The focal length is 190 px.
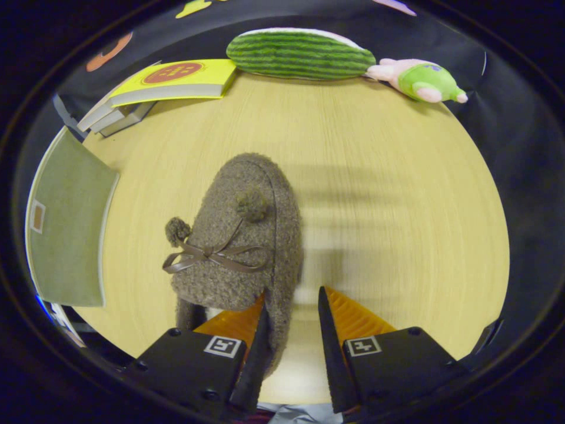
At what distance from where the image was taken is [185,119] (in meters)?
0.28

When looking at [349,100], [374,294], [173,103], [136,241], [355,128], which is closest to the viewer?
[374,294]

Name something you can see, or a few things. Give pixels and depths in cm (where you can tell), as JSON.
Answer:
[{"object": "striped green watermelon-slice plush", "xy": [299, 55]}, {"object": "pale wooden worktop", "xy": [384, 194], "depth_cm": 20.7}, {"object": "fuzzy brown shoe", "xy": [242, 235]}, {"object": "thin ribbon bow", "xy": [213, 256]}]

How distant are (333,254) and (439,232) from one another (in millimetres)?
150

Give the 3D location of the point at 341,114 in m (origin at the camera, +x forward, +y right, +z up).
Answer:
(0.269, 0.093, 0.185)

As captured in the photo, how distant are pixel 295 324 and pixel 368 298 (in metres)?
0.08

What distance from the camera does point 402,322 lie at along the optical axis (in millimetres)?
146

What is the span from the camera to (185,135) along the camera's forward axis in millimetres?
265

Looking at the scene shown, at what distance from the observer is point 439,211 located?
0.20 metres

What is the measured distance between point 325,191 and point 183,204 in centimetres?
16.8

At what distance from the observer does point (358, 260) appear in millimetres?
179

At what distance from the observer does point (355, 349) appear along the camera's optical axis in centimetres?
5.8

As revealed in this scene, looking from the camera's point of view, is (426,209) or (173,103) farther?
(173,103)

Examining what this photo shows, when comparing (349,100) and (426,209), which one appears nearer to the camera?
(426,209)

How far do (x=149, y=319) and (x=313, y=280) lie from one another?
0.21 meters

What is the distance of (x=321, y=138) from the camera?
24.5 centimetres

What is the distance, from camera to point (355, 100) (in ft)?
0.94

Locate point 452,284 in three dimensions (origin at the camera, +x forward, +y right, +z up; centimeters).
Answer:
(15.7, 21.7, -10.4)
